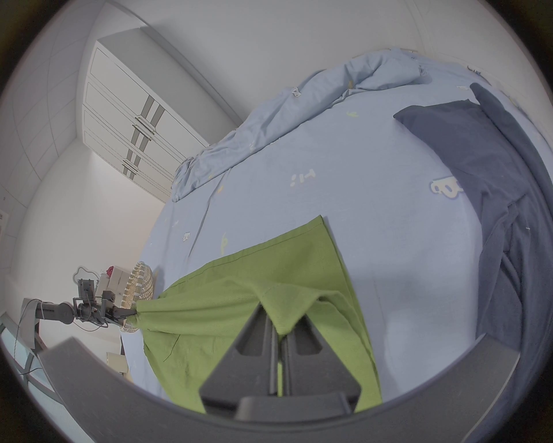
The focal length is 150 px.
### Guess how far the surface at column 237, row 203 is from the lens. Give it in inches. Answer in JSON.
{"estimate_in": 13.8}

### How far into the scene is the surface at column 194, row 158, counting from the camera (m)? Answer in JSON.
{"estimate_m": 0.900}

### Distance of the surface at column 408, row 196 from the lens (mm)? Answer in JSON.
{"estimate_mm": 143}

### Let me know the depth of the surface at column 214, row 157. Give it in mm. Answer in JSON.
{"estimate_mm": 612}

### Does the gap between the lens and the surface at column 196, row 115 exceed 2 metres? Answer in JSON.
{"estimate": false}

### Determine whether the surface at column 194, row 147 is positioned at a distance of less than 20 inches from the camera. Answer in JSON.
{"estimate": false}

